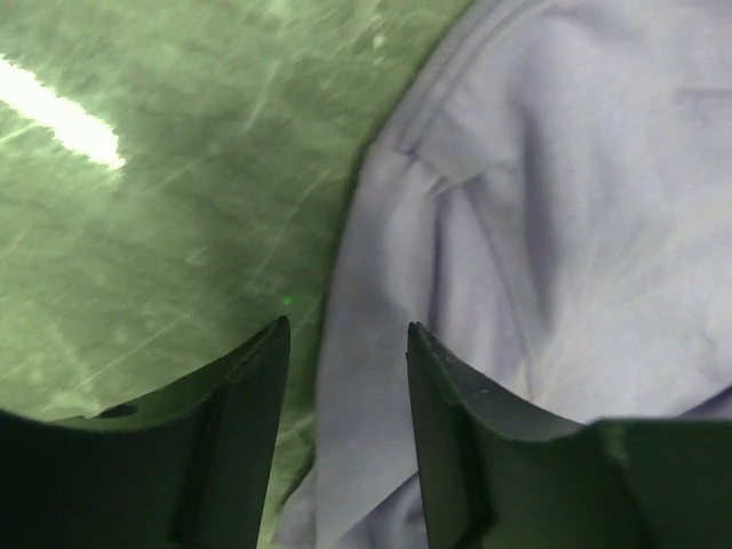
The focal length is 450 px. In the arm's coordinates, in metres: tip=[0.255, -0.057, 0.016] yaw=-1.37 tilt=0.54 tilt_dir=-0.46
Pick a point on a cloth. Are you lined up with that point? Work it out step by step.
Cloth: at (542, 211)
Spot straight below the gripper: (339, 317)
Error right in the image ≈ 0.076 m
Error up in the image ≈ 0.032 m
Image right, in the arm's axes = (cos(yaw), sin(yaw)) = (cos(-1.37), sin(-1.37)) = (0.199, -0.980)
Image up, in the arm's axes = (-sin(yaw), cos(yaw)) = (0.980, 0.199)
Move = error right × image right + error up × image up = 0.076 × (0.199, -0.980) + 0.032 × (0.980, 0.199) = (0.046, -0.068) m
Goal = tip + move = (0.255, -0.057) + (0.046, -0.068) = (0.301, -0.125) m
Length of the move = √(0.046² + (-0.068)²) = 0.082 m
Lined up (within 0.02 m)? 0.082 ≥ 0.02, so no
